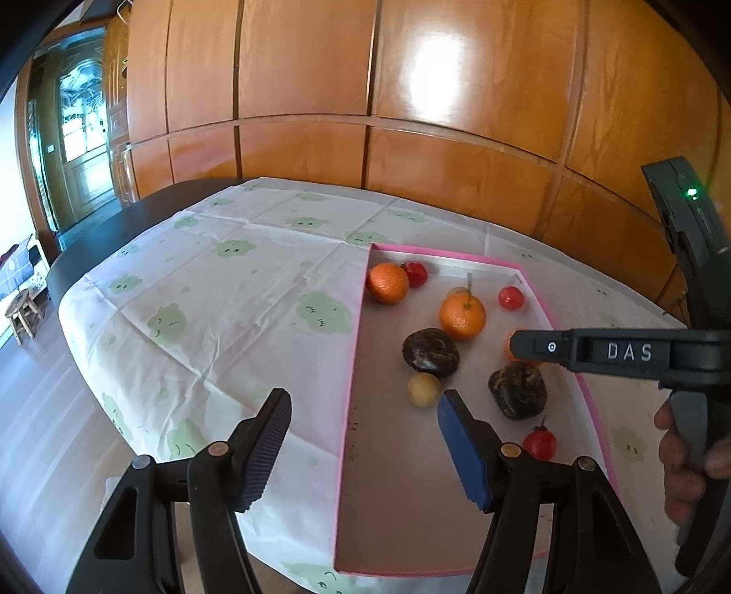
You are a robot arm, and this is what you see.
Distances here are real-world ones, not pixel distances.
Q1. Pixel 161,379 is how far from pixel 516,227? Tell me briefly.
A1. Close to 0.602 m.

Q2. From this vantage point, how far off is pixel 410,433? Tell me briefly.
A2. About 0.173 m from the camera.

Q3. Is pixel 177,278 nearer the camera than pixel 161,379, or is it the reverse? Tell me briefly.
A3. Pixel 161,379, I think.

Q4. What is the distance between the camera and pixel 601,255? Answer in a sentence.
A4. The depth is 0.415 m.

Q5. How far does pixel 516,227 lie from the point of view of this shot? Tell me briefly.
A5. Somewhere near 0.477 m.

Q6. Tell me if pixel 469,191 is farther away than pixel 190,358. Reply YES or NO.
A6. YES

